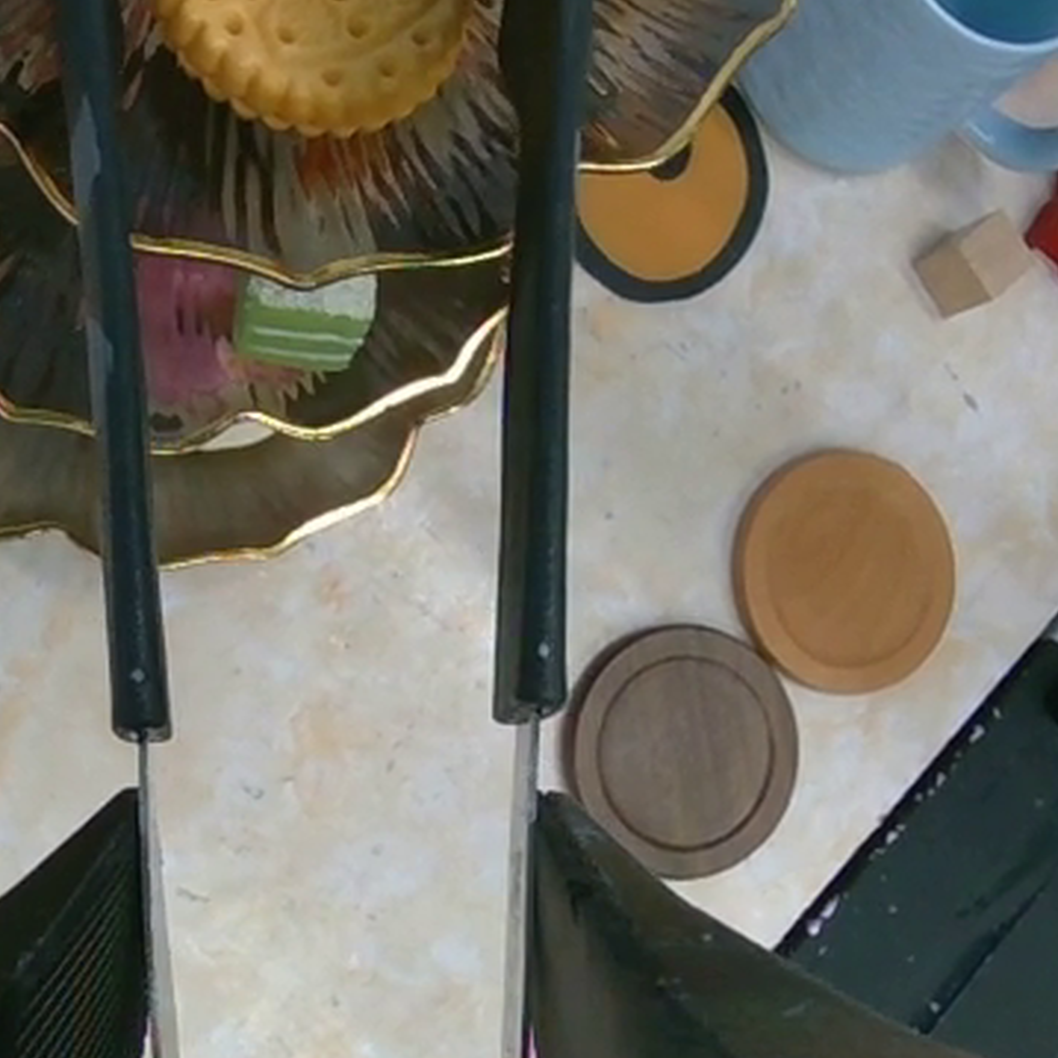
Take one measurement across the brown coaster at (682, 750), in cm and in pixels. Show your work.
Physical size ≈ 8.9 cm
Edge pixels: (601, 661), (771, 832)
Size in the image = √((771 - 601)² + (832 - 661)²) = 241 px
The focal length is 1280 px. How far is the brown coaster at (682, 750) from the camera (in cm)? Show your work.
Depth = focal length × physical size / size in the image = 1280 × 8.9 / 241 = 47.3 cm
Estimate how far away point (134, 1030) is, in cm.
12.4
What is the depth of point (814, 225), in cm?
47.3
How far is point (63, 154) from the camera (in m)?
0.17
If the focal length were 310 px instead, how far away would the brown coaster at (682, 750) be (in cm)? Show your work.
Depth = focal length × physical size / size in the image = 310 × 8.9 / 241 = 11.4 cm
